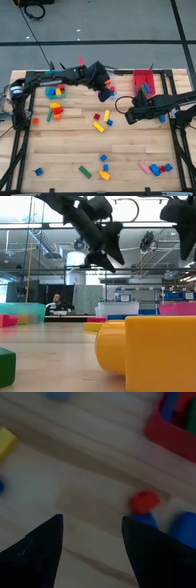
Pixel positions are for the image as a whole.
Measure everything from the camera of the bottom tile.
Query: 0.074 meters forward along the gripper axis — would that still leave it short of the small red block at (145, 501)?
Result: yes
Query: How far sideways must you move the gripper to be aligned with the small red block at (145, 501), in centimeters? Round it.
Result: right 8 centimeters
